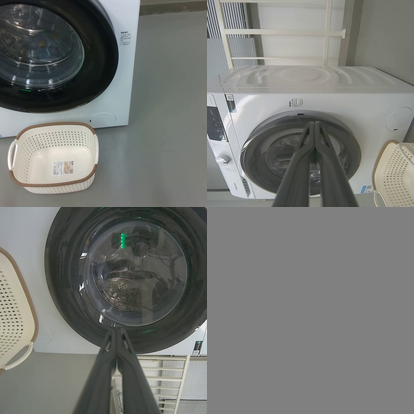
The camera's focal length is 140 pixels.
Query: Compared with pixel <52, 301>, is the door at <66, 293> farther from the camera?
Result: No.
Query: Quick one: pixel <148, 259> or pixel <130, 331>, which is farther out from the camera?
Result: Pixel <130, 331>.
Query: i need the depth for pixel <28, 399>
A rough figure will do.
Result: 583 mm.
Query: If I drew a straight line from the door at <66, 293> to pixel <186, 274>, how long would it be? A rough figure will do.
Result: 322 mm.
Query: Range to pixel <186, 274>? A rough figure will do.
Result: 336 mm.
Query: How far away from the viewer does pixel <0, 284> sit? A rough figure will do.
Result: 422 mm.
